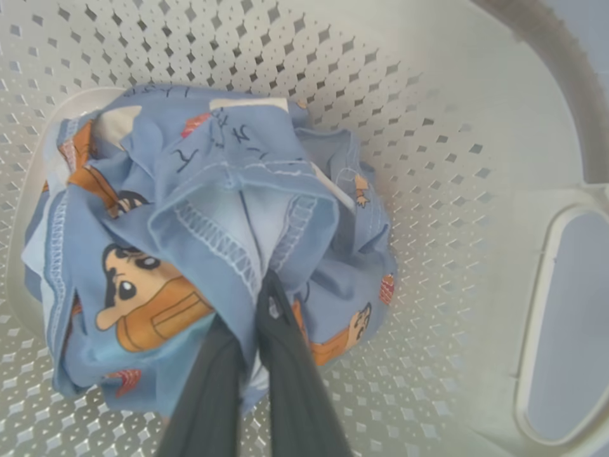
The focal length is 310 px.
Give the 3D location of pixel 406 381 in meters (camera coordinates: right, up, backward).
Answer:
(0.053, -0.080, -0.173)

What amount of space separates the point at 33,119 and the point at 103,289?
12.0cm

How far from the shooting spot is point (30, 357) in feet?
0.470

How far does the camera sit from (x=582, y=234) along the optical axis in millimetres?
128

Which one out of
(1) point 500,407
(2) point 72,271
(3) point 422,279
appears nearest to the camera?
(2) point 72,271

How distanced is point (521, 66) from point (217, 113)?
12.1 cm

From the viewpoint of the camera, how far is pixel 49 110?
15.2cm

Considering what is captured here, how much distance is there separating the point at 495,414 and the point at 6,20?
0.266m

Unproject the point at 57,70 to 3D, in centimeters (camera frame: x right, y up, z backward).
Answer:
(-13.1, 8.4, -14.5)

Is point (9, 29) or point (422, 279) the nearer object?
point (9, 29)

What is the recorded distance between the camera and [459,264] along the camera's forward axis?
17.1cm

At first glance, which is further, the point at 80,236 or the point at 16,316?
the point at 16,316

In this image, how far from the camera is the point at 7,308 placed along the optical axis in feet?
0.477

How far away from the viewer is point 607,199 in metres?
0.122

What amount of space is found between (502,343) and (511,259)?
3.6 cm

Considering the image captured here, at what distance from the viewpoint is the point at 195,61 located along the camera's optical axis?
0.551 ft

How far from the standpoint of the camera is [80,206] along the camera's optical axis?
10.7 cm

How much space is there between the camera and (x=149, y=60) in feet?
0.541

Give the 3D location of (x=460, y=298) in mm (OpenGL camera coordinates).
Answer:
(77, -35, -167)

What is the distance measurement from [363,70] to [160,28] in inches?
4.12

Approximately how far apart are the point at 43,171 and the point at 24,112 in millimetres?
36

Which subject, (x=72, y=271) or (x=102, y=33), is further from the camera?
(x=102, y=33)

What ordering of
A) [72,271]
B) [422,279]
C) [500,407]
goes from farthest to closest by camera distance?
[422,279]
[500,407]
[72,271]
